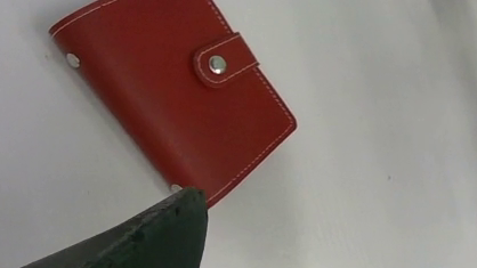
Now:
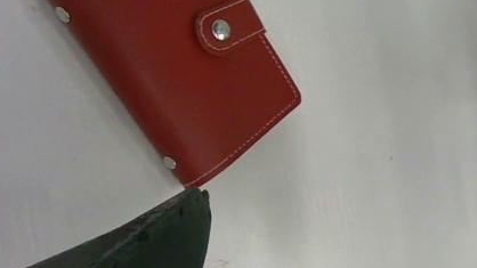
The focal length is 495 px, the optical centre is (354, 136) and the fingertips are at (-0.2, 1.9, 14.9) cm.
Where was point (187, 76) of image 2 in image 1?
[189, 109]
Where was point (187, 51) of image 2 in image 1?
[187, 86]
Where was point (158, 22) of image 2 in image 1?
[159, 61]
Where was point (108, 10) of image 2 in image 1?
[114, 53]
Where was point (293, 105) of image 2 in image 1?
[290, 130]
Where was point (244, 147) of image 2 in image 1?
[245, 172]
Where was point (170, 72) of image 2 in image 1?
[173, 105]
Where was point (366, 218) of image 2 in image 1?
[368, 238]
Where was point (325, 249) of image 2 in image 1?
out of view
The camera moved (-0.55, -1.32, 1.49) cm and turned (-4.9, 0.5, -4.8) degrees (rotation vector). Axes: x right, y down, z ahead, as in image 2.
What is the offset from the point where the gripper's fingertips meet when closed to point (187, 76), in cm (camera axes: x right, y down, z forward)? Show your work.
Match in image 1: (189, 109)
Lens distortion: small
Corrected for the turn = (189, 109) rotated by (4.9, -0.5, 4.8) degrees = (187, 52)
Parallax in y = 52 - 76 = -24 px
Pixels from centre = 52 - 136 = -84 px
Depth = (focal length * move down - pixels from centre * move ahead) / parallax = (495 * (-1.32) - (-84) * 1.49) / (-24) = (-653.4 - (-125.16)) / (-24) = -528.24 / (-24) = 22.0 cm
Right of the camera = (x - centre x) * depth / focal length = (187 - 354) * 22.0 / 495 = -7.4 cm
Down from the camera = (y - centre y) * depth / focal length = (76 - 136) * 22.0 / 495 = -2.7 cm
Offset = (right, down, depth) - fingertips = (-7.4, -2.7, 22.0) - (-0.2, 1.9, 14.9) = (-7.2, -4.6, 7.1) cm
Between the fingers? no
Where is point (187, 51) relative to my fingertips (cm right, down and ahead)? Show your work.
Match in image 1: (187, 86)
Lens distortion: small
Corrected for the turn = (187, 86) rotated by (4.9, -0.5, 4.8) degrees = (187, 28)
Parallax in y = 28 - 51 = -23 px
Pixels from centre = 28 - 136 = -108 px
Depth = (focal length * move down - pixels from centre * move ahead) / parallax = (495 * (-1.32) - (-108) * 1.49) / (-23) = (-653.4 - (-160.92)) / (-23) = -492.48 / (-23) = 21.4 cm
Right of the camera = (x - centre x) * depth / focal length = (187 - 354) * 21.4 / 495 = -7.2 cm
Down from the camera = (y - centre y) * depth / focal length = (51 - 136) * 21.4 / 495 = -3.7 cm
Offset = (right, down, depth) - fingertips = (-7.2, -3.7, 21.4) - (-0.2, 1.9, 14.9) = (-7.0, -5.6, 6.5) cm
Between the fingers? no
